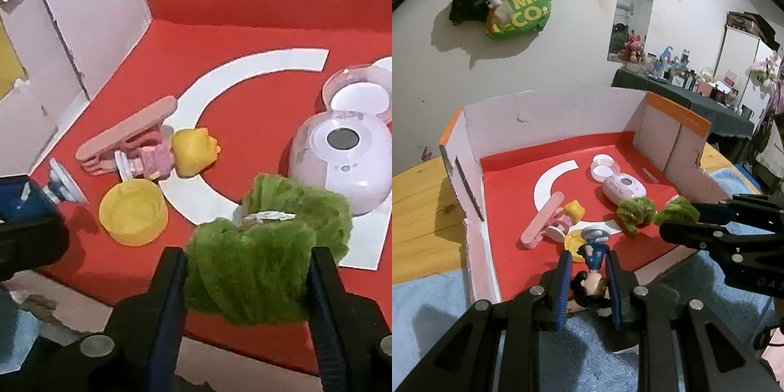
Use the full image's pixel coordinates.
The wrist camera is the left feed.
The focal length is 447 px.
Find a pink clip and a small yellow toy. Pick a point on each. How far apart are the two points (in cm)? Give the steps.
Pink clip: at (124, 138), depth: about 21.4 cm
Small yellow toy: at (194, 149), depth: about 20.7 cm
Difference across the image: about 3.6 cm
Depth difference = 21.4 - 20.7 = 0.7 cm
Straight-line distance = sqrt(difference across the image^2 + depth difference^2) = sqrt(3.6^2 + 0.7^2) = 3.7 cm
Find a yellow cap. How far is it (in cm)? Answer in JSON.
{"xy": [133, 214], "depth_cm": 19.2}
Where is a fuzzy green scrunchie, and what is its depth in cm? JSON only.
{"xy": [247, 283], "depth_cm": 10.3}
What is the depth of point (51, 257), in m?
0.141
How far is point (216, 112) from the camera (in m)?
0.247
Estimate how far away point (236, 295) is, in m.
0.104
